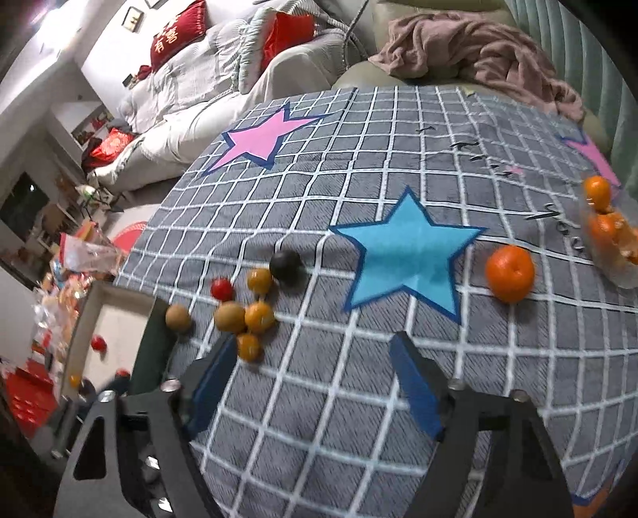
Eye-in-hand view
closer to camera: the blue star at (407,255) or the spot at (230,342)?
The spot at (230,342) is nearer the lens.

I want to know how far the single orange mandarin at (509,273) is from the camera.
Depth: 11.9 cm.

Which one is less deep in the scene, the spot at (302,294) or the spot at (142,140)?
The spot at (302,294), it seems.

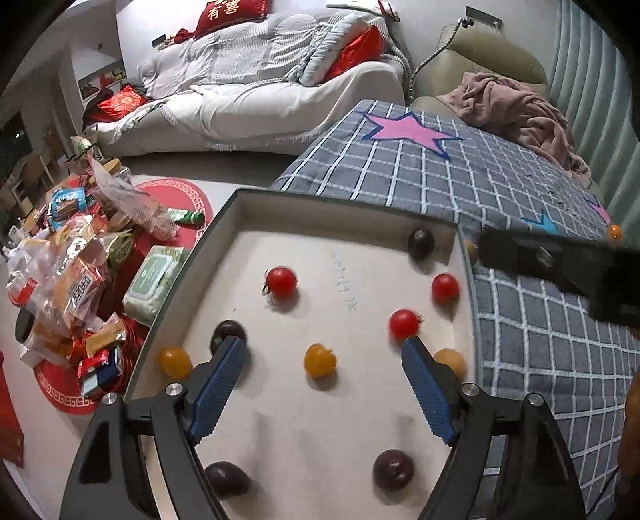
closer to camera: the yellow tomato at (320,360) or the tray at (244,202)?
The yellow tomato is nearer the lens.

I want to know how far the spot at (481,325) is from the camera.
Depth: 17.2 cm.

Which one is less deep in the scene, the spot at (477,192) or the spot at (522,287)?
The spot at (522,287), it seems.

